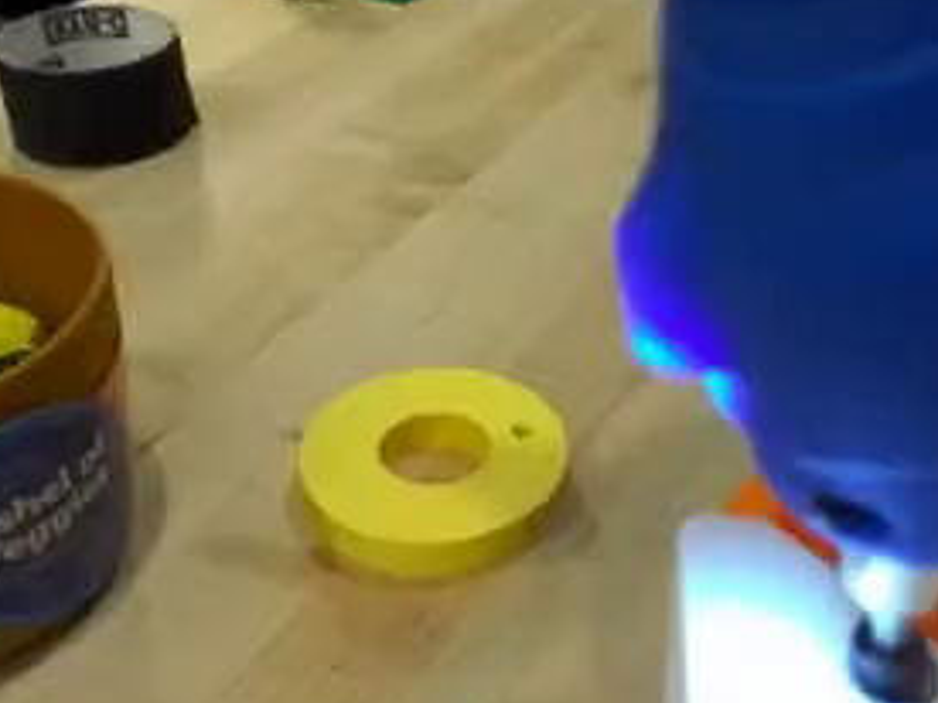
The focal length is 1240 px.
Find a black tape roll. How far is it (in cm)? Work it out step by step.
Pixel: (90, 59)
Edges: (7, 105), (183, 63)
Span in pixels = √((183 - 7)² + (105 - 63)²) = 181 px
Real span ≈ 8.1 cm
Distance from the camera = focal length · real span / span in pixels = 1240 · 8.1 / 181 = 55.5 cm
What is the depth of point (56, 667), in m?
0.352
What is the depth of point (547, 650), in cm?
36.6
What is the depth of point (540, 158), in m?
0.617
